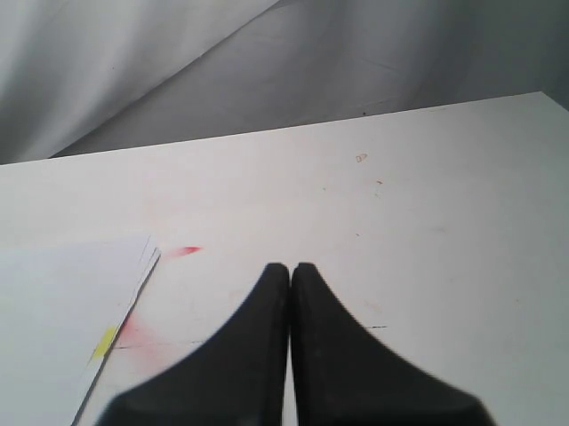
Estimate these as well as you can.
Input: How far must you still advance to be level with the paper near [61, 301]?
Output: 26 centimeters
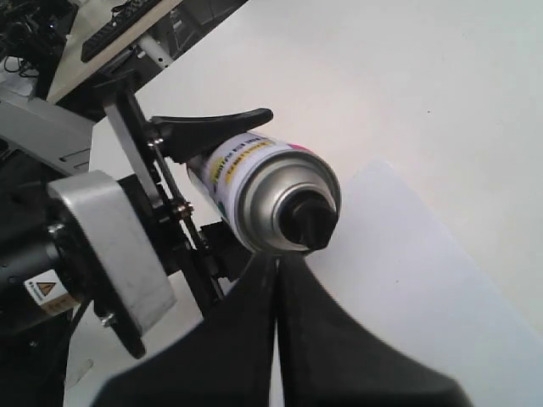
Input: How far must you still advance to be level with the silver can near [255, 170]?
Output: 9 centimeters
